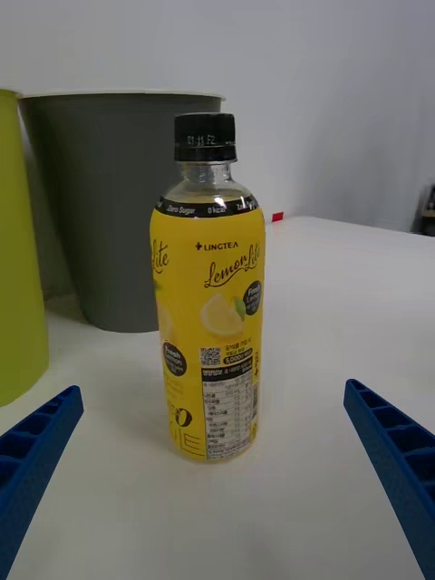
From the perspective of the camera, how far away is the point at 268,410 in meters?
0.280

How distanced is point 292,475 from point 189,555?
0.078m

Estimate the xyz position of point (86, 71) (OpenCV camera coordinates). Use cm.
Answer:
(-15.6, -26.5, 42.3)

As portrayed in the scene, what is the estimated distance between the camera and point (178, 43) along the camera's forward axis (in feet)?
1.679

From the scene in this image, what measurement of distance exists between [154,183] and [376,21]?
2.870 feet

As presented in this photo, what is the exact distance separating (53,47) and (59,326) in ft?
1.018

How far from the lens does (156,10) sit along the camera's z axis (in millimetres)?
474

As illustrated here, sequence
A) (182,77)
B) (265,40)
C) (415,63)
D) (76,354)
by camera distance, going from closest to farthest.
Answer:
(76,354) < (182,77) < (265,40) < (415,63)

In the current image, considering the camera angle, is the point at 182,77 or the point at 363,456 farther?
the point at 182,77

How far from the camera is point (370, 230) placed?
0.756 meters

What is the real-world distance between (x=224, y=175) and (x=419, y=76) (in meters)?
1.249

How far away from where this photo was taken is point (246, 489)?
0.708ft

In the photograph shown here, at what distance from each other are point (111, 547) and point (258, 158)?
2.249ft

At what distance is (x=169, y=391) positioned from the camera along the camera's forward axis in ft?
0.734

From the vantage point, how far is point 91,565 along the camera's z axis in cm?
17.9

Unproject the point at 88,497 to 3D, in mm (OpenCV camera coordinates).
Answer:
(-77, 125, 214)

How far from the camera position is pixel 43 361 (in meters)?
0.327

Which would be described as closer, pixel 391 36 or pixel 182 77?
pixel 182 77

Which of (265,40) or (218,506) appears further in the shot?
(265,40)

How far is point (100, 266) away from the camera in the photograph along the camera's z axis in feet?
1.167

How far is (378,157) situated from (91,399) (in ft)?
3.608

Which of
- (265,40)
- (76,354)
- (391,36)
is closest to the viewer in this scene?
(76,354)

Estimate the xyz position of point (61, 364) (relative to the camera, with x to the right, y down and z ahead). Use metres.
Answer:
(-0.149, 0.070, 0.340)
